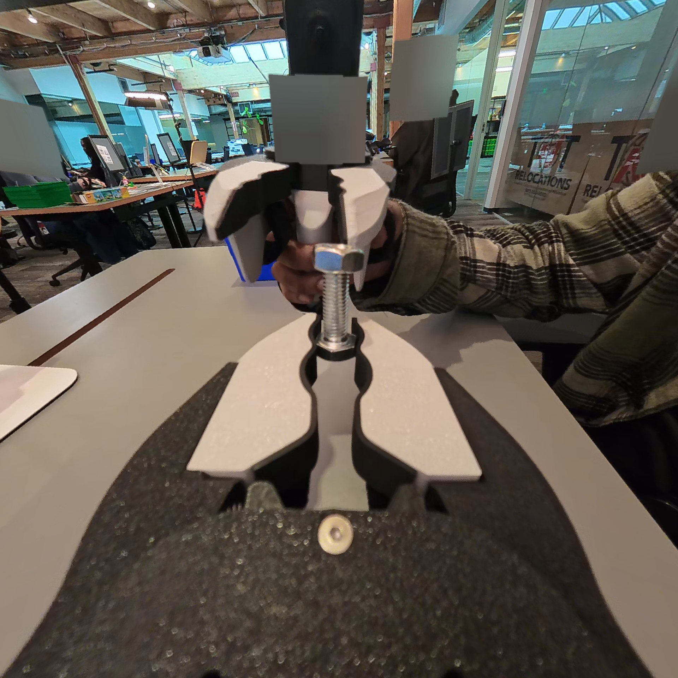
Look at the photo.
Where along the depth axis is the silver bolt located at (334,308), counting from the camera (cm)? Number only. 10.6
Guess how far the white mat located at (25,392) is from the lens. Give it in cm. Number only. 30.9
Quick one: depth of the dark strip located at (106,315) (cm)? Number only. 45.8
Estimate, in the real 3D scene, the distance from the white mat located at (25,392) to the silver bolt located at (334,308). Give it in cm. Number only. 40.0
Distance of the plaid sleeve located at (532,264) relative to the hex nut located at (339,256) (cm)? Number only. 31.0
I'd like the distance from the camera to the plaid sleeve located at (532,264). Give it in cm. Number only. 31.1
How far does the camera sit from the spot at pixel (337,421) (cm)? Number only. 25.5
